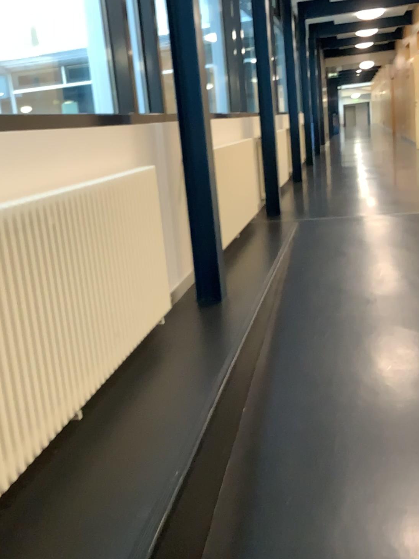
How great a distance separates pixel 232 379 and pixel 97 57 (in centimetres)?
177

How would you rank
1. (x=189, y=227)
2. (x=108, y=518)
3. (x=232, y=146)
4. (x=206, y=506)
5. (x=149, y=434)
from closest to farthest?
(x=108, y=518) → (x=206, y=506) → (x=149, y=434) → (x=189, y=227) → (x=232, y=146)

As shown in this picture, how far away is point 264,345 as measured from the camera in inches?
132

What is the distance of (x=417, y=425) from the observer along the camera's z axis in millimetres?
2608

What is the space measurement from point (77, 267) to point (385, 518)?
52.8 inches

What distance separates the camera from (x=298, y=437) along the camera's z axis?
262 cm

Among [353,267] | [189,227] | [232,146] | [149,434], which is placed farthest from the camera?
[232,146]

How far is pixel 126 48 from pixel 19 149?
1614 millimetres

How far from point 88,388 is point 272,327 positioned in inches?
63.8

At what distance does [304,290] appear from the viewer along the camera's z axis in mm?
4181

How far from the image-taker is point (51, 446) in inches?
82.6

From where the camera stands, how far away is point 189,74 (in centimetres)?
336

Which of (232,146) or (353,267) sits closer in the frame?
(353,267)

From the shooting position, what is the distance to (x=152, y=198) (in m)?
2.97

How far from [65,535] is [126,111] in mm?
2365

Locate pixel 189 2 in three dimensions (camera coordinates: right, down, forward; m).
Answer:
(-0.11, -1.49, 3.26)

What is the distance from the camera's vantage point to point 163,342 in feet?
9.96

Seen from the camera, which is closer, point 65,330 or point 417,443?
point 65,330

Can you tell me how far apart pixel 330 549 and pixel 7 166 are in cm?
159

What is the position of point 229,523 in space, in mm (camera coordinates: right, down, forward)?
(69, 843, 2180)

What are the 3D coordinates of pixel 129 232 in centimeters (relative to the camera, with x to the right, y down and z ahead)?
(-35, -20, 267)

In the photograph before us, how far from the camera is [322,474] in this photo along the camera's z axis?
2369 millimetres

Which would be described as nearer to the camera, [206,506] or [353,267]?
[206,506]
